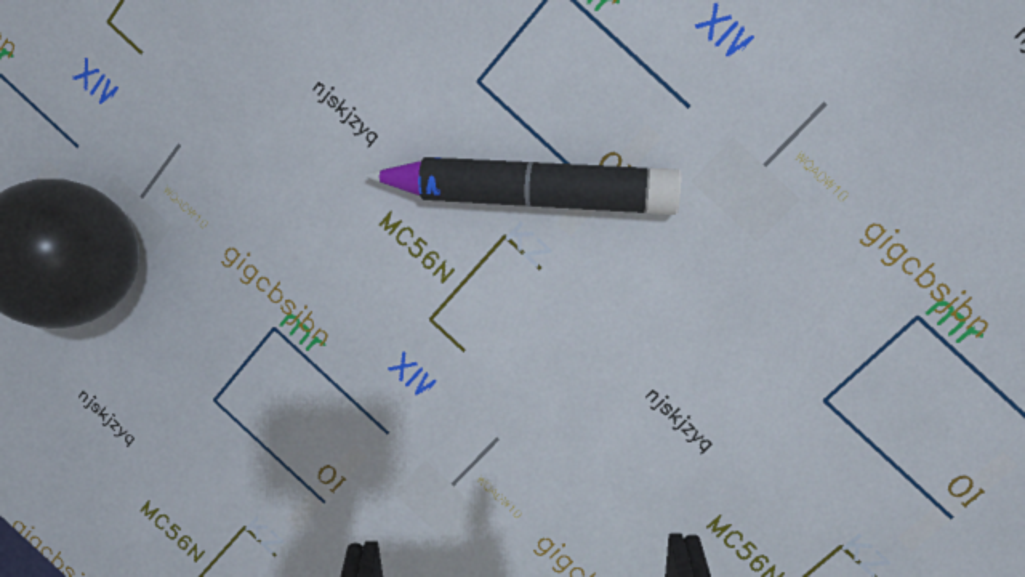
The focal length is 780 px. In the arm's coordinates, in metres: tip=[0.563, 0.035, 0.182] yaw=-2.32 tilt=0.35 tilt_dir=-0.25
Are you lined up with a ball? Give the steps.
Ball: at (63, 254)
Where the gripper would land: (599, 314)
Error right in the picture ≈ -0.215 m
Error up in the picture ≈ 0.035 m
Picture right, in the arm's axes = (cos(yaw), sin(yaw)) = (cos(-2.32), sin(-2.32)) = (-0.681, -0.732)
Picture up, in the arm's axes = (-sin(yaw), cos(yaw)) = (0.732, -0.681)
Move = error right × picture right + error up × picture up = -0.215 × (-0.681, -0.732) + 0.035 × (0.732, -0.681) = (0.172, 0.134) m
New position = tip + move = (0.563, 0.035) + (0.172, 0.134) = (0.735, 0.169) m
Length of the move = √(0.172² + 0.134²) = 0.218 m
Lined up (within 0.02 m)? 0.218 ≥ 0.02, so no
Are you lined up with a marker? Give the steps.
Marker: at (538, 185)
Where the gripper would land: (599, 314)
Error right in the picture ≈ -0.023 m
Error up in the picture ≈ 0.058 m
Picture right, in the arm's axes = (cos(yaw), sin(yaw)) = (cos(-2.32), sin(-2.32)) = (-0.681, -0.732)
Picture up, in the arm's axes = (-sin(yaw), cos(yaw)) = (0.732, -0.681)
Move = error right × picture right + error up × picture up = -0.023 × (-0.681, -0.732) + 0.058 × (0.732, -0.681) = (0.058, -0.023) m
New position = tip + move = (0.563, 0.035) + (0.058, -0.023) = (0.621, 0.012) m
Length of the move = √(0.058² + (-0.023)²) = 0.062 m
Lined up (within 0.02 m)? 0.062 ≥ 0.02, so no
